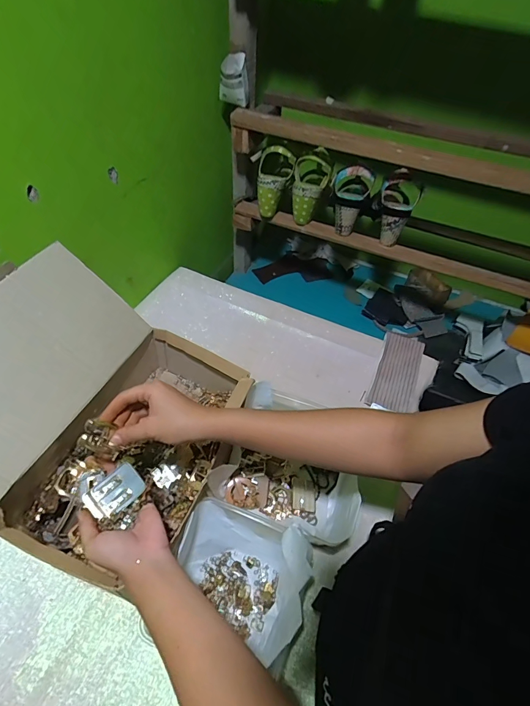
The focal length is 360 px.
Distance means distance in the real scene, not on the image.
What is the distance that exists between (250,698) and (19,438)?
1.258 ft

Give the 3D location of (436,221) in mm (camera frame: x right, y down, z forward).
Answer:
(430, -330, 912)

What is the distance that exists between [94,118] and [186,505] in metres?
0.591

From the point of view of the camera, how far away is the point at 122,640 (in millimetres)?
435

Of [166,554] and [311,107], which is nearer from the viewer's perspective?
[166,554]

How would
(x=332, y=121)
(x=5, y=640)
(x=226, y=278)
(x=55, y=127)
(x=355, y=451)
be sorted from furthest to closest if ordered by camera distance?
(x=226, y=278) → (x=332, y=121) → (x=55, y=127) → (x=5, y=640) → (x=355, y=451)

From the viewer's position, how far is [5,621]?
17.27 inches

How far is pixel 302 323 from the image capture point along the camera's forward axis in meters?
0.782

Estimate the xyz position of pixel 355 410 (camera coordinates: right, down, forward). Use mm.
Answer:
(101, 63, 402)

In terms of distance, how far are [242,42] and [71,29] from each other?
375mm

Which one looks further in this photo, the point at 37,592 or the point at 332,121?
the point at 332,121

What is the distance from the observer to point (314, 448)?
39.1cm

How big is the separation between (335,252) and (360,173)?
1.477 ft

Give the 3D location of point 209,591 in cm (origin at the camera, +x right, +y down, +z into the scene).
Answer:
(-7.1, 30.6, 46.5)

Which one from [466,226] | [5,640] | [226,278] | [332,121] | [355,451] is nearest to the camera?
[355,451]

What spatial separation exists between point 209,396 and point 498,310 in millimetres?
939

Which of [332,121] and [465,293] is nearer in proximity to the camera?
[332,121]

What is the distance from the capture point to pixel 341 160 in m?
0.756

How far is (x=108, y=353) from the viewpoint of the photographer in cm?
55.3

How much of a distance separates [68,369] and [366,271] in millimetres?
945

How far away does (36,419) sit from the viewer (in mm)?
477

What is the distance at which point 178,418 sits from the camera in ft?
1.306

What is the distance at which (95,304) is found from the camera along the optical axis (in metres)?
0.561
